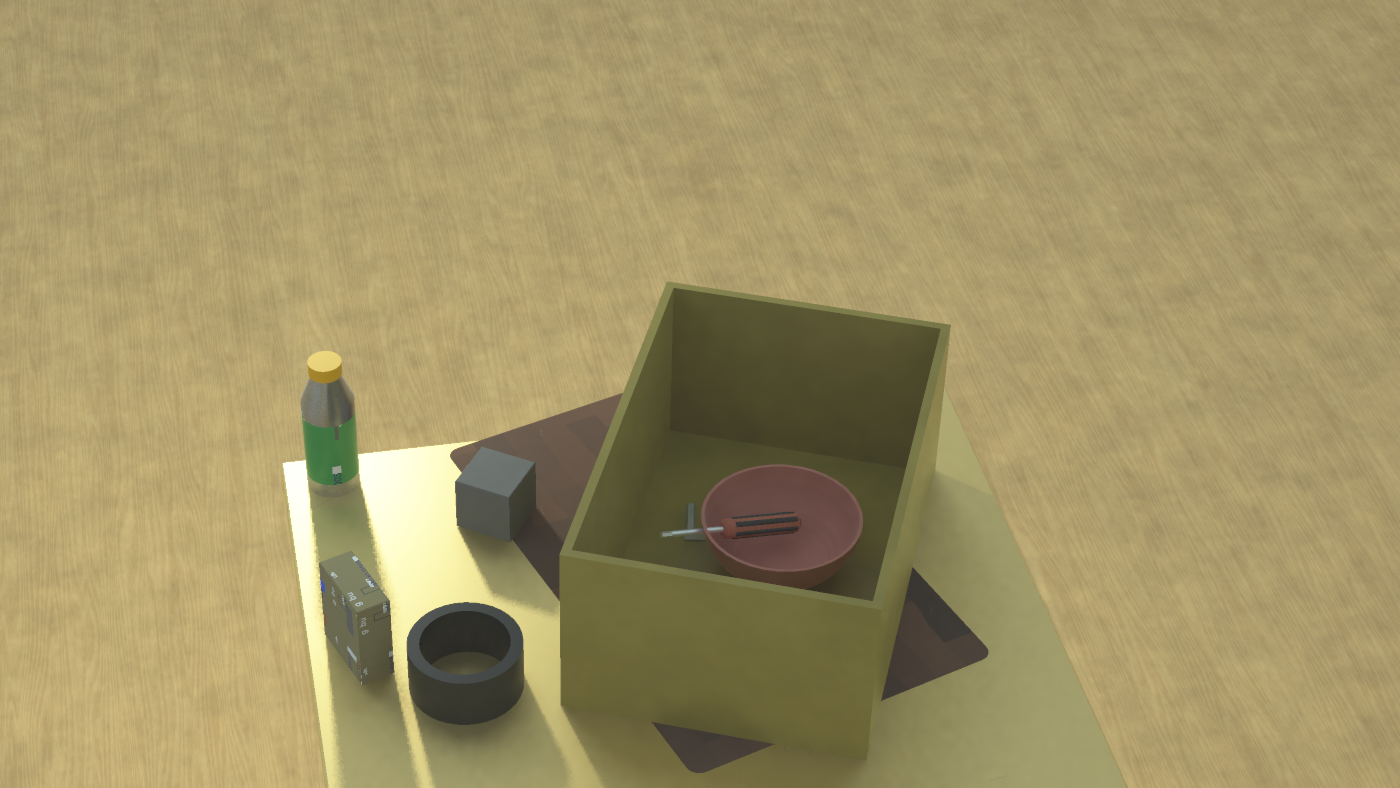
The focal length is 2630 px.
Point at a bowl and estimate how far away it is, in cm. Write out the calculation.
Location: (794, 551)
Endpoints: (701, 510), (859, 537)
Size in the image = √((859 − 701)² + (537 − 510)²) = 160 px
True size ≈ 14.1 cm
Distance from the camera = focal length × true size / size in the image = 2630 × 14.1 / 160 = 231.8 cm
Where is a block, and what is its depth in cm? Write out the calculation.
Location: (495, 494)
Endpoints: (483, 533), (507, 454)
Size in the image = √((507 − 483)² + (533 − 454)²) = 83 px
True size ≈ 7.3 cm
Distance from the camera = focal length × true size / size in the image = 2630 × 7.3 / 83 = 231.3 cm
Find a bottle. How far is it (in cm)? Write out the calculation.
Location: (329, 428)
Endpoints: (302, 426), (355, 422)
Size in the image = √((355 − 302)² + (426 − 422)²) = 53 px
True size ≈ 4.7 cm
Distance from the camera = focal length × true size / size in the image = 2630 × 4.7 / 53 = 233.2 cm
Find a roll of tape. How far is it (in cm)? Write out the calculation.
Location: (467, 689)
Endpoints: (465, 602), (465, 724)
Size in the image = 724 − 602 = 122 px
True size ≈ 10.7 cm
Distance from the camera = focal length × true size / size in the image = 2630 × 10.7 / 122 = 230.7 cm
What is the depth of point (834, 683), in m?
2.118
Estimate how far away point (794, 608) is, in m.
2.077
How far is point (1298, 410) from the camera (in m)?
3.875
